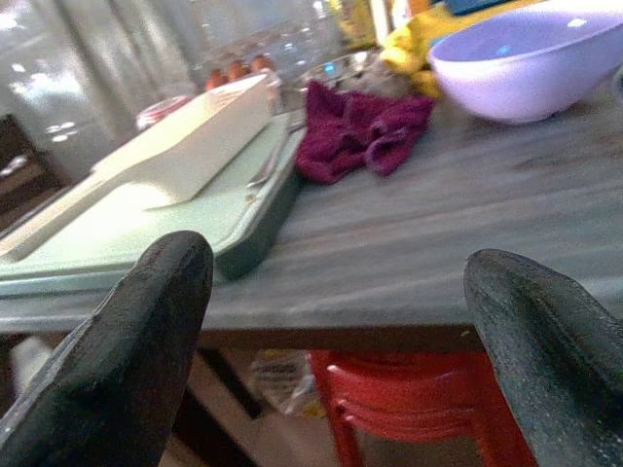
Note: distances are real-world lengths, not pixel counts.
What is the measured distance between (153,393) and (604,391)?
0.229 ft

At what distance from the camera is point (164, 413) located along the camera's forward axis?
71 millimetres

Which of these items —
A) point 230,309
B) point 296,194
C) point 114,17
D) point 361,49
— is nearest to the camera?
point 230,309

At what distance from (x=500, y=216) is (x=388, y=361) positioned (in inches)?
12.22

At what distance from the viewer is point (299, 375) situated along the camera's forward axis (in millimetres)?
918

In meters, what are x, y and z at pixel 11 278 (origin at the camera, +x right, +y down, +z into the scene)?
(-0.269, 0.040, 0.349)

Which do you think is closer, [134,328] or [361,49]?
[134,328]

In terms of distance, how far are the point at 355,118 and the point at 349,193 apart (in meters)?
0.085

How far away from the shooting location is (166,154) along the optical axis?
0.318 meters

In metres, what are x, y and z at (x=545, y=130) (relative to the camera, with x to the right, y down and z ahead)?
(0.162, -0.072, 0.272)

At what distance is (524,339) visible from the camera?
0.073m

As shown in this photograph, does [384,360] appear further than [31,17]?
No

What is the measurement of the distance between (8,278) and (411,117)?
0.378 m

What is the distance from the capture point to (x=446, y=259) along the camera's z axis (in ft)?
0.691

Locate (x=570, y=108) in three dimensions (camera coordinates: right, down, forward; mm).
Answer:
(186, -90, 281)

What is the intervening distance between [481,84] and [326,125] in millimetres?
129

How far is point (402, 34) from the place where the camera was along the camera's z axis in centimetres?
42.9

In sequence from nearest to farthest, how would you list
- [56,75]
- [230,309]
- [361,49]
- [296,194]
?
[230,309] → [296,194] → [361,49] → [56,75]

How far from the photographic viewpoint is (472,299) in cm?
9.5

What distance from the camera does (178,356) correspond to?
3.01 inches

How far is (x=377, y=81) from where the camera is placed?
405mm

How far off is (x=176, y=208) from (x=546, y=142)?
0.287m

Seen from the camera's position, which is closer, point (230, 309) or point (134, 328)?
point (134, 328)
